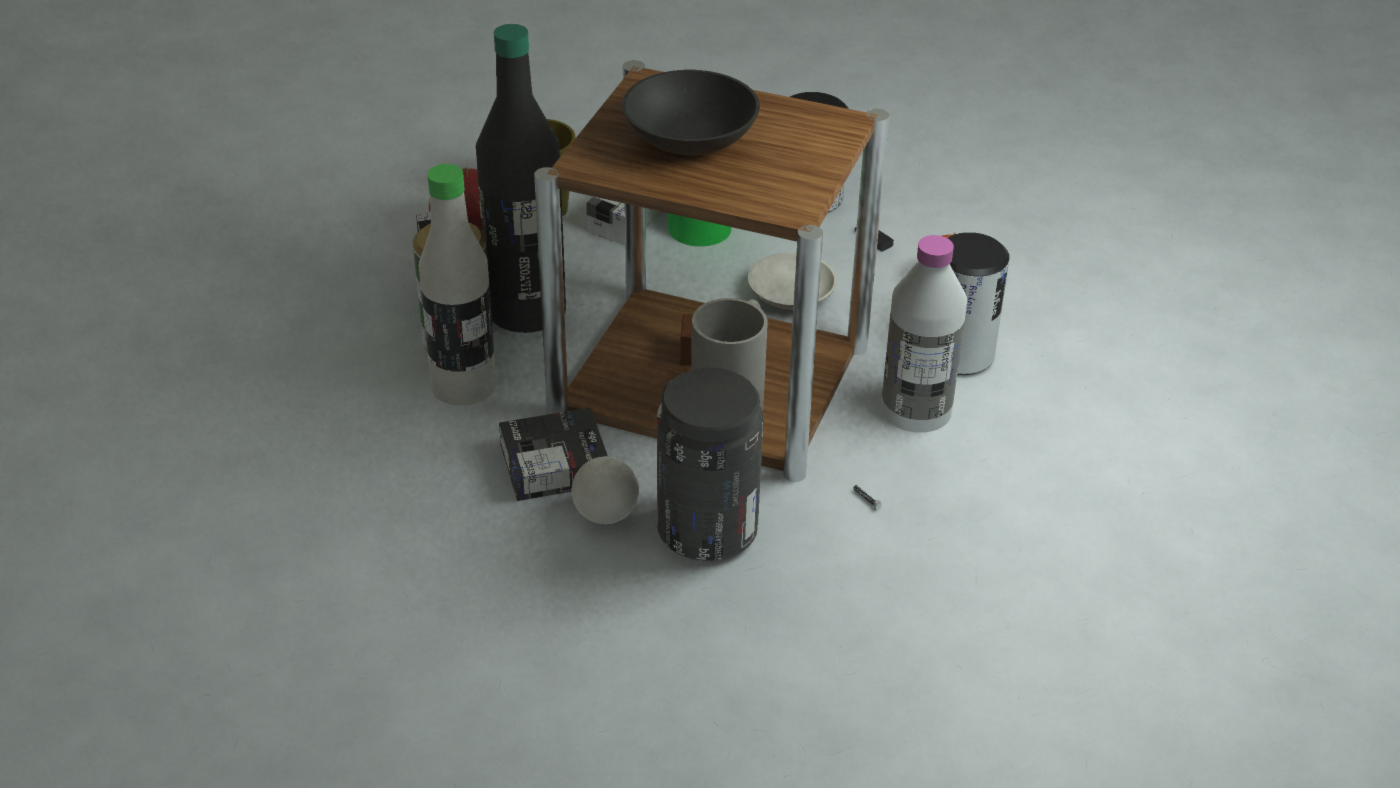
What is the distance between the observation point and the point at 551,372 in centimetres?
160.4

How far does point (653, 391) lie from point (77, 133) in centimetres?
78.5

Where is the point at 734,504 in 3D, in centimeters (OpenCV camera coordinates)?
(2.8, 8.9, 146.3)

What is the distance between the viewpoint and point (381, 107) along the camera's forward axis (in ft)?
6.733

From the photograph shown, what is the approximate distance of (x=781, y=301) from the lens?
5.823 feet

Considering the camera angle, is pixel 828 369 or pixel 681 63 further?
pixel 681 63

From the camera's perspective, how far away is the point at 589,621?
1.450m

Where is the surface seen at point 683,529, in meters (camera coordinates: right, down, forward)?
(-0.013, 0.111, 1.480)

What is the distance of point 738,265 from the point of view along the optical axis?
1.827 metres

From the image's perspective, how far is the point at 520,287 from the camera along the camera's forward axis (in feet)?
5.587

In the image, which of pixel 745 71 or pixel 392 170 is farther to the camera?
pixel 745 71

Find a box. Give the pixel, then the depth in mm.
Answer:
[549,451], 1564 mm

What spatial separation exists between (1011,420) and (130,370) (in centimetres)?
81.5

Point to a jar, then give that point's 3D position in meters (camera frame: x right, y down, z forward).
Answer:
(709,464), at (0.007, 0.056, 1.428)

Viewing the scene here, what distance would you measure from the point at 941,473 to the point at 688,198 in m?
0.344

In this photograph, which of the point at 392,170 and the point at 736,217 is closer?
the point at 736,217

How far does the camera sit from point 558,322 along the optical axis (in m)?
1.569

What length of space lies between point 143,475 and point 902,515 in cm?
65.8

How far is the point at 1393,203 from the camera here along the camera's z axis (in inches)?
76.04
